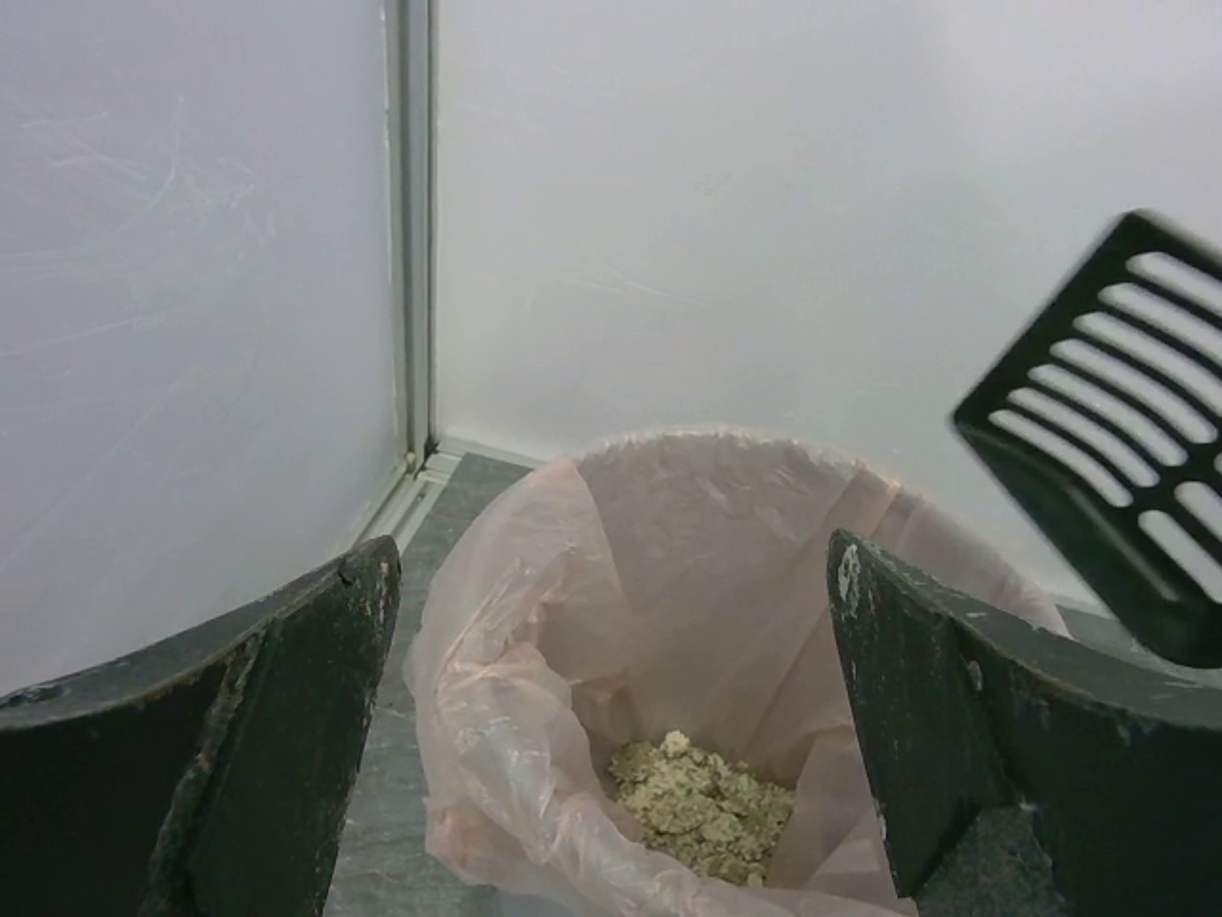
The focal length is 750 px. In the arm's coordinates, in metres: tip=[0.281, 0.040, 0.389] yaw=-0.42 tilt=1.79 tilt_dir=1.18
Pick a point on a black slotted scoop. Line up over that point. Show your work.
Black slotted scoop: at (1093, 419)
Spot straight below the gripper: (563, 818)
Offset right in the image ≈ 0.156 m
Offset up in the image ≈ 0.090 m
Image right, in the arm's axes = (cos(yaw), sin(yaw)) = (cos(-0.42), sin(-0.42)) = (0.913, -0.408)
Image up, in the arm's axes = (-sin(yaw), cos(yaw)) = (0.408, 0.913)
Move = offset right × image right + offset up × image up = 0.156 × (0.913, -0.408) + 0.090 × (0.408, 0.913) = (0.179, 0.019) m
Target = tip + move = (0.281, 0.040) + (0.179, 0.019) = (0.460, 0.059) m
Length of the move = √(0.179² + 0.019²) = 0.180 m
Lined up before the move (within 0.02 m)? 0.180 ≥ 0.02, so no
